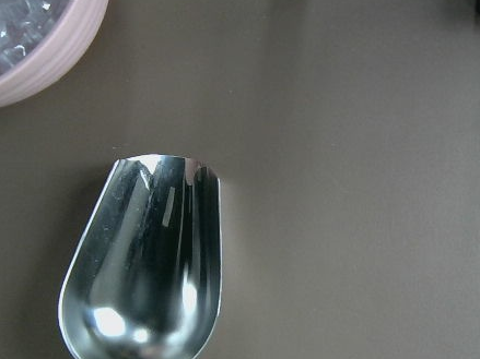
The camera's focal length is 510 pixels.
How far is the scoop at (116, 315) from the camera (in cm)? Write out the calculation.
True size ≈ 9.3 cm
Endpoints: (60, 293), (201, 349)
Size in the image = √((201 − 60)² + (349 − 293)²) = 152 px
Distance = focal length × true size ÷ size in the image = 510 × 9.3 ÷ 152 = 31.2 cm
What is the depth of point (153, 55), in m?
0.350
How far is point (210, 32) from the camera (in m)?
0.350
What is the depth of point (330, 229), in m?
0.347
